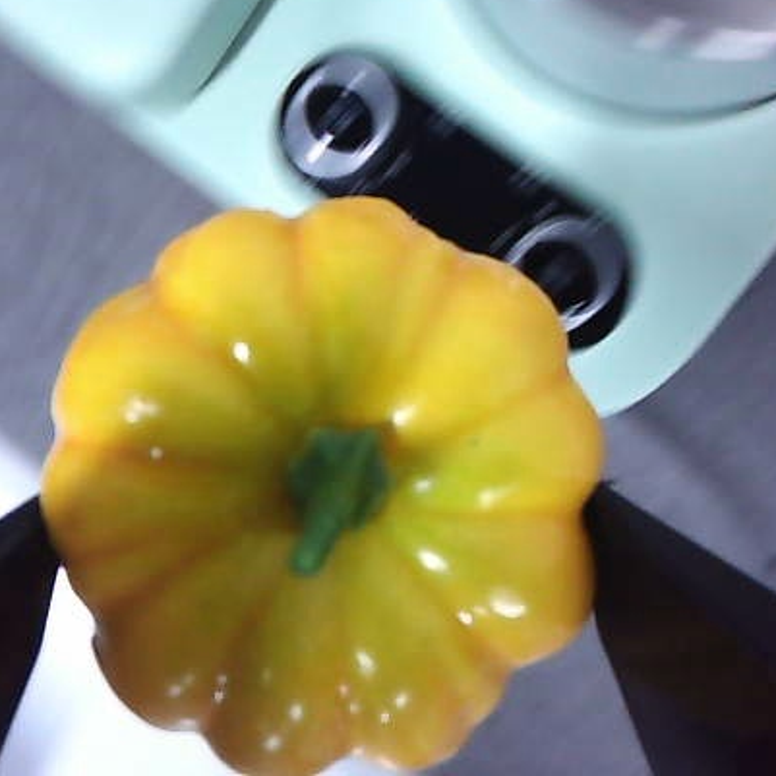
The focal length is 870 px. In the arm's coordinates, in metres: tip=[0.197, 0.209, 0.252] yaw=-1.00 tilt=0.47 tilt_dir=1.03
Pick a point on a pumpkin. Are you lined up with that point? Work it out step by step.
Pumpkin: at (322, 477)
Going straight down, the gripper lands at: (326, 518)
Error right in the image ~ 0.005 m
Error up in the image ~ 0.009 m
Image right, in the arm's axes = (cos(yaw), sin(yaw)) = (cos(-1.00), sin(-1.00)) = (0.540, -0.841)
Image up, in the arm's axes = (-sin(yaw), cos(yaw)) = (0.841, 0.540)
Move = error right * image right + error up * image up = 0.005 * (0.540, -0.841) + 0.009 * (0.841, 0.540) = (0.010, 0.001) m
Goal = tip + move = (0.197, 0.209) + (0.010, 0.001) = (0.207, 0.210) m
Length of the move = sqrt(0.010**2 + 0.001**2) = 0.010 m
Lined up (within 0.02 m)? 0.010 < 0.02, so yes
